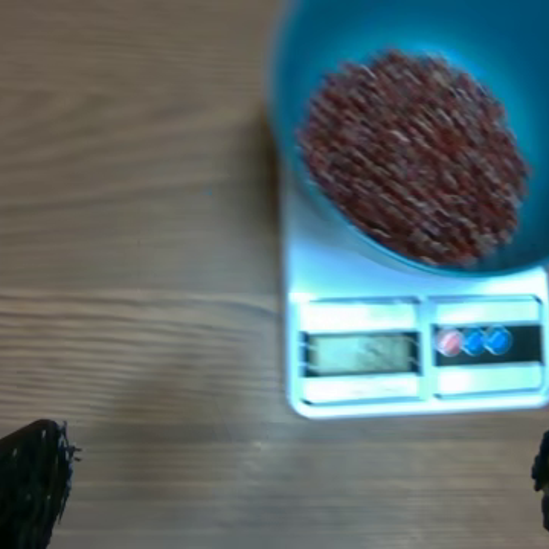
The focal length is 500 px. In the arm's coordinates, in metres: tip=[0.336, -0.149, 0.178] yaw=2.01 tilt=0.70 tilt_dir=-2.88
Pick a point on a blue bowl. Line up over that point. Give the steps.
Blue bowl: at (539, 48)
Going straight down, the gripper lands at: (259, 412)
Offset right in the picture: about 0.136 m
Offset up in the picture: about 0.189 m
Picture right, in the arm's axes = (cos(yaw), sin(yaw)) = (cos(2.01), sin(2.01)) = (-0.425, 0.905)
Picture up, in the arm's axes = (-sin(yaw), cos(yaw)) = (-0.905, -0.425)
Move = offset right * picture right + offset up * picture up = 0.136 * (-0.425, 0.905) + 0.189 * (-0.905, -0.425) = (-0.229, 0.043) m
Target = tip + move = (0.336, -0.149) + (-0.229, 0.043) = (0.107, -0.106) m
Distance to move = sqrt((-0.229)^2 + 0.043^2) = 0.233 m
Lined up already (within 0.02 m)? 0.233 >= 0.02, so no
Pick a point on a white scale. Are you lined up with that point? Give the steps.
White scale: at (417, 342)
Going straight down, the gripper lands at: (259, 412)
Offset right in the picture: about 0.084 m
Offset up in the picture: about 0.039 m
Picture right, in the arm's axes = (cos(yaw), sin(yaw)) = (cos(2.01), sin(2.01)) = (-0.425, 0.905)
Picture up, in the arm's axes = (-sin(yaw), cos(yaw)) = (-0.905, -0.425)
Move = offset right * picture right + offset up * picture up = 0.084 * (-0.425, 0.905) + 0.039 * (-0.905, -0.425) = (-0.071, 0.059) m
Target = tip + move = (0.336, -0.149) + (-0.071, 0.059) = (0.265, -0.090) m
Distance to move = sqrt((-0.071)^2 + 0.059^2) = 0.092 m
Lined up (within 0.02 m)? 0.092 >= 0.02, so no
